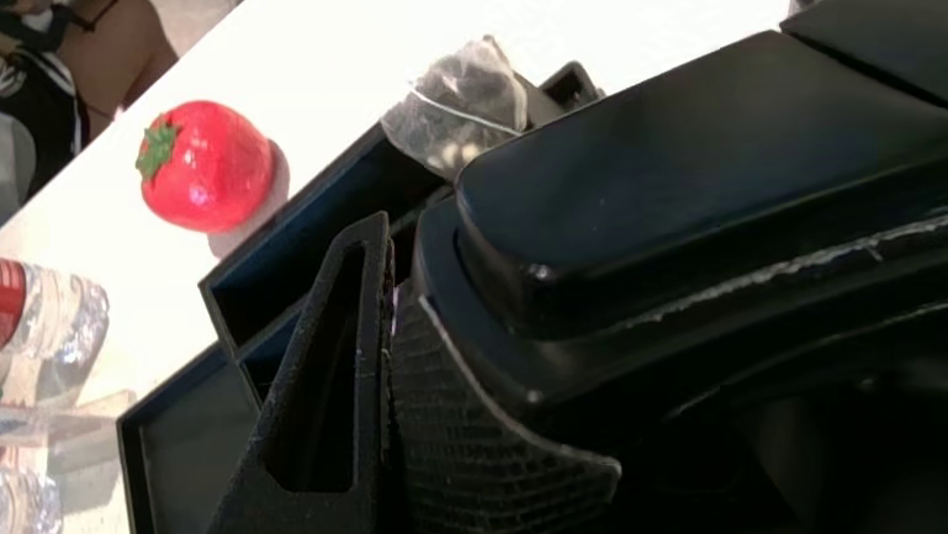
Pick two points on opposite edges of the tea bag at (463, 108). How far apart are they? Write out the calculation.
Real size ~ 4.7 cm
Opposite edges: (405, 155), (513, 69)
Apparent size = sqrt((513 - 405)**2 + (155 - 69)**2) = 138 px
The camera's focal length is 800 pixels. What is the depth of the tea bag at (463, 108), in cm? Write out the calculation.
Distance = focal length * real size / apparent size = 800 * 4.7 / 138 = 27.2 cm
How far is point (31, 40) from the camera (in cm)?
111.9
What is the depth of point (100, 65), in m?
1.284
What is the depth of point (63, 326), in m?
0.551
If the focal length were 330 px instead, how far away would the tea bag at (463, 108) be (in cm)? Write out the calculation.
Distance = focal length * real size / apparent size = 330 * 4.7 / 138 = 11.2 cm
